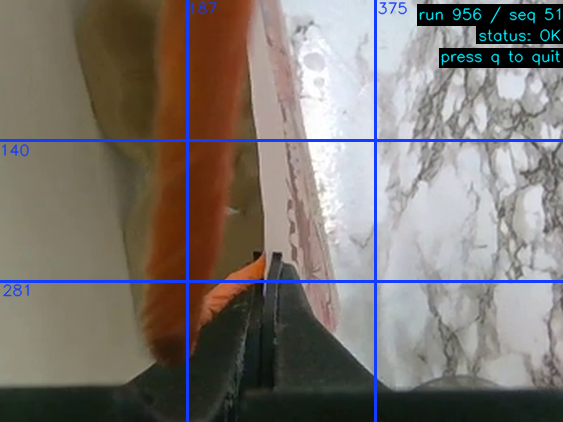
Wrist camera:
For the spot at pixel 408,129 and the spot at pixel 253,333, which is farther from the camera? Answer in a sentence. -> In terms of distance to the camera, between the spot at pixel 408,129 and the spot at pixel 253,333 the larger belongs to the spot at pixel 408,129.
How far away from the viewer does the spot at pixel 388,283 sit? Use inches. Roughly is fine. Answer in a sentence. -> The spot at pixel 388,283 appears at a camera distance of 17 in.
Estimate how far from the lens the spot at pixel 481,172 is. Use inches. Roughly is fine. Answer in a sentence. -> The camera is separated from the spot at pixel 481,172 by 17 in.
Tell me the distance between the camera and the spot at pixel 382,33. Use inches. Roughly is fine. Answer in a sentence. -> In this image, the depth of the spot at pixel 382,33 is roughly 17 in.
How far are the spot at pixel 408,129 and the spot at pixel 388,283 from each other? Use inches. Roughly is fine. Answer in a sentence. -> Measured in 3D, the distance from the spot at pixel 408,129 to the spot at pixel 388,283 is 4 in.
